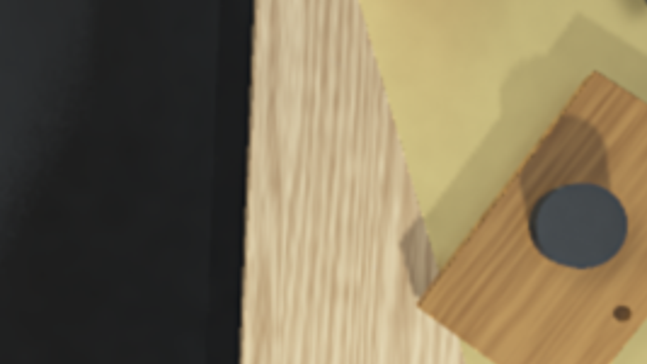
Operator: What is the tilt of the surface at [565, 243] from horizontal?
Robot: 0 degrees
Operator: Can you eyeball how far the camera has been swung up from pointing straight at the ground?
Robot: 6 degrees
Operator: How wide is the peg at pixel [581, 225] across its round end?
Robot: 3.7 centimetres
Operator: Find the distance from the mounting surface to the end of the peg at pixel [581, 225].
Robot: 1.8 centimetres
